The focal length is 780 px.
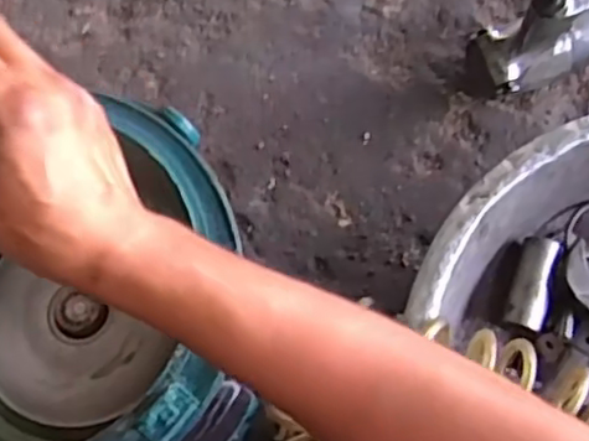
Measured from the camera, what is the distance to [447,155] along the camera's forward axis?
0.750 m

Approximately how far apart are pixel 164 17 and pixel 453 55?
298 mm

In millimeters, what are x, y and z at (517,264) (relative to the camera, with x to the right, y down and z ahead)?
(194, 38, 676)

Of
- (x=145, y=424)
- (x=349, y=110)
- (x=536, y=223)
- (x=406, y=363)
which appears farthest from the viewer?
(x=349, y=110)

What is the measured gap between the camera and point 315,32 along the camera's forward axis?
0.789 meters

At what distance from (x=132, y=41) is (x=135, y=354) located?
13.55 inches

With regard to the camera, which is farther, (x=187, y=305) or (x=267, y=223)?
(x=267, y=223)

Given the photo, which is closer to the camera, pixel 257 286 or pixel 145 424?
pixel 257 286

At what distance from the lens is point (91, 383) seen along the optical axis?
600mm

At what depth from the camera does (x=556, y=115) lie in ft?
2.502

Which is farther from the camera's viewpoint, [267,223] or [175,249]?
[267,223]

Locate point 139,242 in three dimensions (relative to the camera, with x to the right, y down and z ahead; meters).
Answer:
(-0.075, 0.010, 0.383)

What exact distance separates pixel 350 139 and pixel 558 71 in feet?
0.684

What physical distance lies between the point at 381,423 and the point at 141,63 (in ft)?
1.725

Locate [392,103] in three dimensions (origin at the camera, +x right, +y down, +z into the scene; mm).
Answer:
(97, -116, 764)

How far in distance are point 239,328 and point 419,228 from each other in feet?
1.267

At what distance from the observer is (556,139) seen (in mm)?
624

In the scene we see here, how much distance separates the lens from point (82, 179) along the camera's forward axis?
383mm

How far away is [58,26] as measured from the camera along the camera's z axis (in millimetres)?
804

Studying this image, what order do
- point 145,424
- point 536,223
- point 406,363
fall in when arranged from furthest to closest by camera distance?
point 536,223
point 145,424
point 406,363

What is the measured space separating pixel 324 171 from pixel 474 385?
0.404m

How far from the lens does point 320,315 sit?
381 mm

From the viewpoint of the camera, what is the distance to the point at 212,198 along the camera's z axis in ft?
1.682
